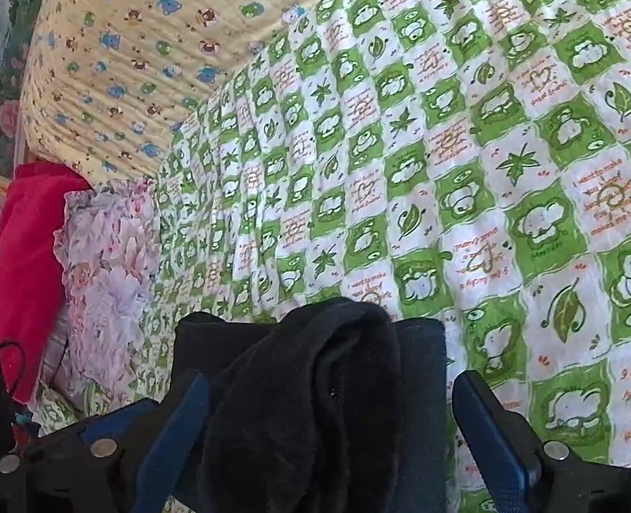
shallower of pixel (600, 255) and the red cloth at pixel (25, 263) ... pixel (600, 255)
the green-and-white checked sheet at pixel (572, 180) camera distance (millimeters) ... 154
